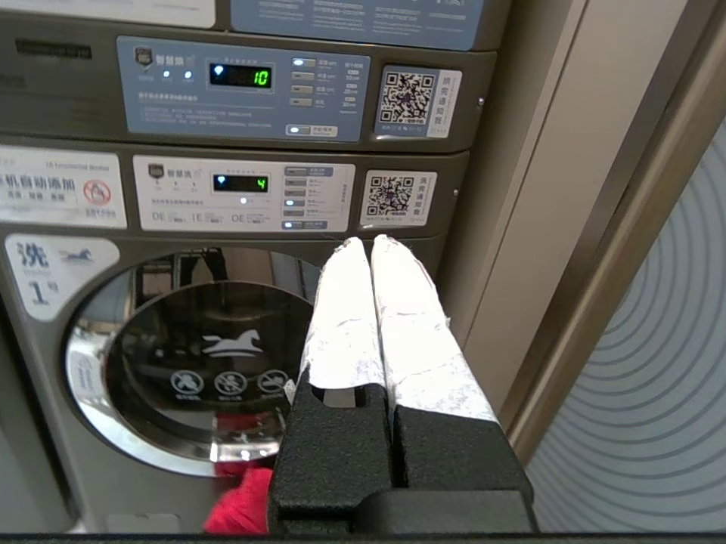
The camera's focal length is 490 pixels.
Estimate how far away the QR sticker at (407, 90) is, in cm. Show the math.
Real size ≈ 6.2 cm
Opposite edges: (404, 124), (410, 72)
Size in pixels = √((410 − 404)² + (124 − 72)²) = 52 px
Depth = focal length × real size ÷ size in pixels = 490 × 6.2 ÷ 52 = 58.4 cm
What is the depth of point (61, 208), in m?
0.628
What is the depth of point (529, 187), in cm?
67.7
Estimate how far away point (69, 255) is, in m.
0.670
